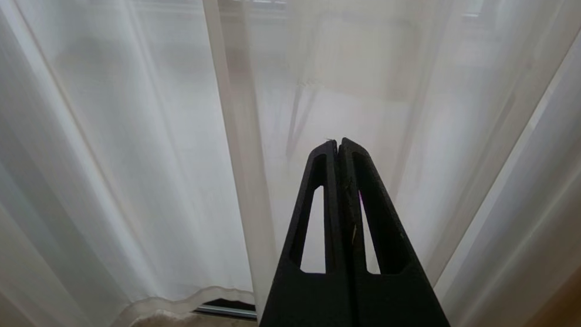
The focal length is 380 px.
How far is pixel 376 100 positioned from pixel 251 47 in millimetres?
190

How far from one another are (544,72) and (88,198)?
83.6cm

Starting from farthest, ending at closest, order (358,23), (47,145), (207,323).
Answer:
1. (207,323)
2. (47,145)
3. (358,23)

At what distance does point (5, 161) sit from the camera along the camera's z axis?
667 mm

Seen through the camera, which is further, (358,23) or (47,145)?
(47,145)

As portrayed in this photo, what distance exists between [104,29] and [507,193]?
0.66 m

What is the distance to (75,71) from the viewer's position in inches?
23.83

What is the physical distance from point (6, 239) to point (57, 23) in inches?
17.27

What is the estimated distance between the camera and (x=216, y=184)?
0.74m

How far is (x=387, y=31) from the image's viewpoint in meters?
0.48

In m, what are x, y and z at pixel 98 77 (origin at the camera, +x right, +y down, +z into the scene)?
(-0.303, -0.135, 0.610)

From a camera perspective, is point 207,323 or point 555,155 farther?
point 207,323

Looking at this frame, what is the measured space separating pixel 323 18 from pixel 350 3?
0.126 ft

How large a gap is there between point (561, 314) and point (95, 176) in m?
0.91

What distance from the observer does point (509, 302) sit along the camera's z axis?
26.59 inches

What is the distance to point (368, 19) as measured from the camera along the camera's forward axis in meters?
0.47

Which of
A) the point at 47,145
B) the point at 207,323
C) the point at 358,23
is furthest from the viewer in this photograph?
the point at 207,323

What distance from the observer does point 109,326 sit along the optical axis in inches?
41.17

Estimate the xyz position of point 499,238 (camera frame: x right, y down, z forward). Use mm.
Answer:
(356, 129, 627)

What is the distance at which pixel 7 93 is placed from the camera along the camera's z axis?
60.5 centimetres

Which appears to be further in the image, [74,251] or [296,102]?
[74,251]

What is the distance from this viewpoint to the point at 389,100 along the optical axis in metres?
0.54

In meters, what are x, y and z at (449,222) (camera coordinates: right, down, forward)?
(0.290, 0.109, 0.675)
